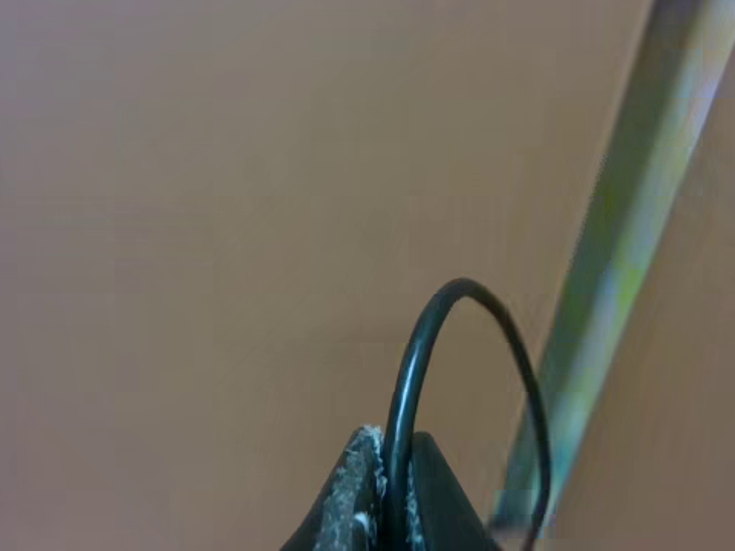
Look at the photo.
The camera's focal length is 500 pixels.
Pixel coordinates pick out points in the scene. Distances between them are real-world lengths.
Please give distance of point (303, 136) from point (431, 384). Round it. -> Approx. 0.23 meters.
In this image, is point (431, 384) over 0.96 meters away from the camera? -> No.
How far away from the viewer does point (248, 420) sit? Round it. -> Approx. 0.39 meters.
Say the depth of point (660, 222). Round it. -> Approx. 0.35 meters.
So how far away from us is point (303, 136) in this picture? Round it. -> Approx. 0.28 meters.
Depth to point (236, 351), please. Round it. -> Approx. 0.36 meters.
